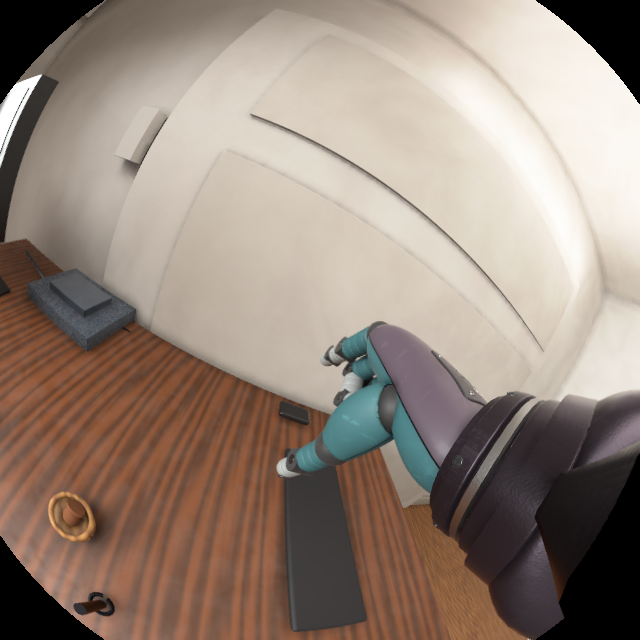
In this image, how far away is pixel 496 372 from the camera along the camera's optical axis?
0.895 metres

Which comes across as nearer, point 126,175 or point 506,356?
point 126,175

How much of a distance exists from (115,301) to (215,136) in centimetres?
62.9

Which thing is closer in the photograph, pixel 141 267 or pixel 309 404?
pixel 141 267

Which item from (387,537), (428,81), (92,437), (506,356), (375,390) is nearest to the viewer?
(375,390)

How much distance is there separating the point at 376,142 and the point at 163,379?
0.918m

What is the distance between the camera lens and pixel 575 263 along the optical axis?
826 mm

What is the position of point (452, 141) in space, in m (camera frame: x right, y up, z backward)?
(0.451, 0.608, -0.534)

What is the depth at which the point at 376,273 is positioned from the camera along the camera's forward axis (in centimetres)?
67.4

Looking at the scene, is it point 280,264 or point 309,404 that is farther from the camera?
point 309,404

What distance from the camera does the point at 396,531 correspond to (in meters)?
0.430

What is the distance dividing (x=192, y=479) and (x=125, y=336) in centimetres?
49.4

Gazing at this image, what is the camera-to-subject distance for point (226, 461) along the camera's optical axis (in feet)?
1.438

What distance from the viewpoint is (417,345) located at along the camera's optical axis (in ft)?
0.349

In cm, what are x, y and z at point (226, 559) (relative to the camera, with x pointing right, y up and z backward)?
(-16.4, -42.1, -22.7)

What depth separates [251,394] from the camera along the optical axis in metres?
0.708

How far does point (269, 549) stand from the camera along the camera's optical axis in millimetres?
285

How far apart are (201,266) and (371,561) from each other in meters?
0.909

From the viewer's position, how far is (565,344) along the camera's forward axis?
3.442ft

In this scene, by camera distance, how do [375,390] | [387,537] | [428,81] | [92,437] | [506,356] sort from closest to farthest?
1. [375,390]
2. [92,437]
3. [387,537]
4. [428,81]
5. [506,356]

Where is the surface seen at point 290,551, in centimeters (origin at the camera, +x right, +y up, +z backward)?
(-5.7, -44.7, -28.7)

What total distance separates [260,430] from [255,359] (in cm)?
23.5

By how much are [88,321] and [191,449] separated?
1.556 ft
